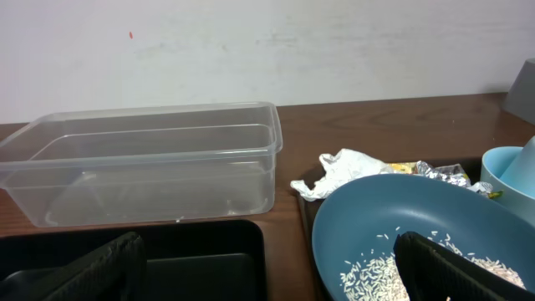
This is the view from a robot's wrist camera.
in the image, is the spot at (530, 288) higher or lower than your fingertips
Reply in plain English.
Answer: The spot at (530, 288) is lower in the image.
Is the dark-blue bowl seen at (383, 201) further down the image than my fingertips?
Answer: No.
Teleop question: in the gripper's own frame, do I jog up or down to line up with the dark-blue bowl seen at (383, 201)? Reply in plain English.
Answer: For pointing at the dark-blue bowl seen at (383, 201), the required vertical shift in gripper coordinates is down.
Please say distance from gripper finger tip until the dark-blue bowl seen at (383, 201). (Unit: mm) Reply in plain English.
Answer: Measured from the fingertips, the dark-blue bowl seen at (383, 201) is 253 mm away.
